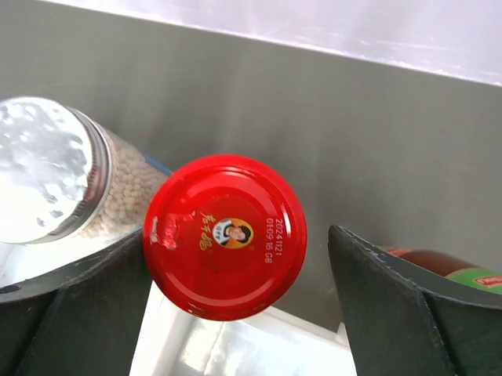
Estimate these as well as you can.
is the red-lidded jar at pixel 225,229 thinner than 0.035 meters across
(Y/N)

N

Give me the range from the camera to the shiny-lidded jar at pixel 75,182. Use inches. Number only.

4.4

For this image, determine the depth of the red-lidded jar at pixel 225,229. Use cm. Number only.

12.1

